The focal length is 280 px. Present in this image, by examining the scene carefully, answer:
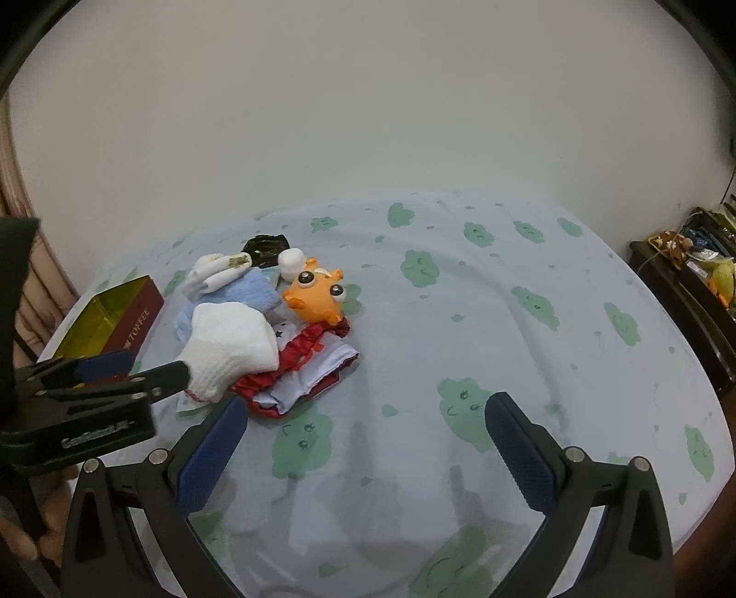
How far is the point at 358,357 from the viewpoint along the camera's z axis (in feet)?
0.820

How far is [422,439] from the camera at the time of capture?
0.186 m

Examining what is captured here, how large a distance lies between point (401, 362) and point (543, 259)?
0.833ft

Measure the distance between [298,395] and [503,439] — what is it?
0.152m

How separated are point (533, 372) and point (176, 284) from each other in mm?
506

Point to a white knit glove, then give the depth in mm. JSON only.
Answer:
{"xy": [230, 345], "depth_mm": 194}

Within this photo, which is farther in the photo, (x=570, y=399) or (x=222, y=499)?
(x=570, y=399)

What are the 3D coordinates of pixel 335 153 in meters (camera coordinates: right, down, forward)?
(-0.056, -0.276, 0.440)

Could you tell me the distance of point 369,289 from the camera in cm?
31.9

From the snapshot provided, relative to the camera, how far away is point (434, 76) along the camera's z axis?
0.342 meters

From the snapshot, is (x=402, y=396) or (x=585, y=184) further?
(x=585, y=184)

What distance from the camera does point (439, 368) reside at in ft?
0.754

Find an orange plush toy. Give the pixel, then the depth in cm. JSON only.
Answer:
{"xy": [318, 295], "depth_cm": 24.3}

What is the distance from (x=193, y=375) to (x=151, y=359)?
0.171 meters

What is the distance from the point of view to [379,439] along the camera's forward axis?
0.624ft

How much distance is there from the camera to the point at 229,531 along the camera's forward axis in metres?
0.138

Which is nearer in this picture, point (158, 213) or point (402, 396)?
point (402, 396)

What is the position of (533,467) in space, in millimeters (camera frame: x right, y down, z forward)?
(49, 46, 64)

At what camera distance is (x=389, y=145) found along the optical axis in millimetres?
430
